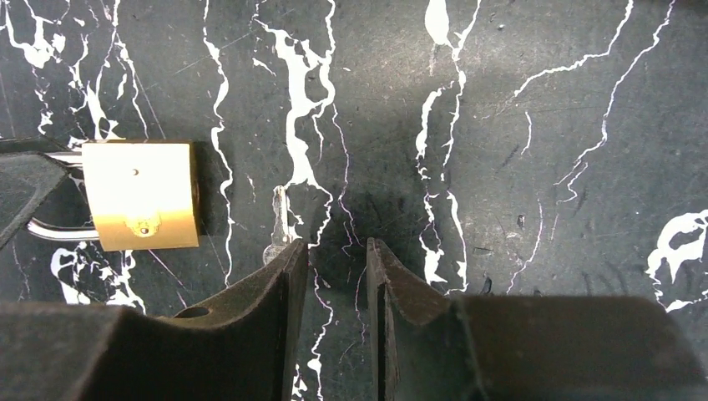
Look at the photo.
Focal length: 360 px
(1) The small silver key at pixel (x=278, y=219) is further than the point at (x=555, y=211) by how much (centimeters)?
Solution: 2.4 cm
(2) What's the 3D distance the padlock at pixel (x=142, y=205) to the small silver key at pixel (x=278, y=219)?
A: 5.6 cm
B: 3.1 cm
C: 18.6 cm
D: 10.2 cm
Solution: A
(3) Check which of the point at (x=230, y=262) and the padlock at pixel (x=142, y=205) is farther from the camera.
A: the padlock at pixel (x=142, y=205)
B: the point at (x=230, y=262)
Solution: B
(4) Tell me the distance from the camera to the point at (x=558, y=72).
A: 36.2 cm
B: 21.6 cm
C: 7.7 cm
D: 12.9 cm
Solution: D
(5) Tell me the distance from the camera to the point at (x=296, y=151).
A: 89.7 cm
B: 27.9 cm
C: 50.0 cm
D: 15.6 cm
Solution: D
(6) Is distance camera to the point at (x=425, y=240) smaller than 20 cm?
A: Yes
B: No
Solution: A
